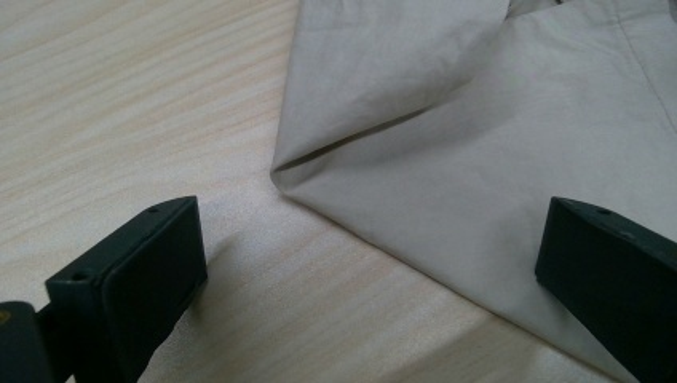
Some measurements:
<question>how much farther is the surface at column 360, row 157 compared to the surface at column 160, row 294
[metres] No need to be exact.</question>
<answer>0.04</answer>
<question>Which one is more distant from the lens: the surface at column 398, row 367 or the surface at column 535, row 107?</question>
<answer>surface at column 535, row 107</answer>
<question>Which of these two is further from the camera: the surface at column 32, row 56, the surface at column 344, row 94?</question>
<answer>surface at column 32, row 56</answer>
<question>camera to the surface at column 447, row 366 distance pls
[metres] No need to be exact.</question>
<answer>0.09</answer>
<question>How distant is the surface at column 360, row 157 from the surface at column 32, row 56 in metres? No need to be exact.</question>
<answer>0.13</answer>
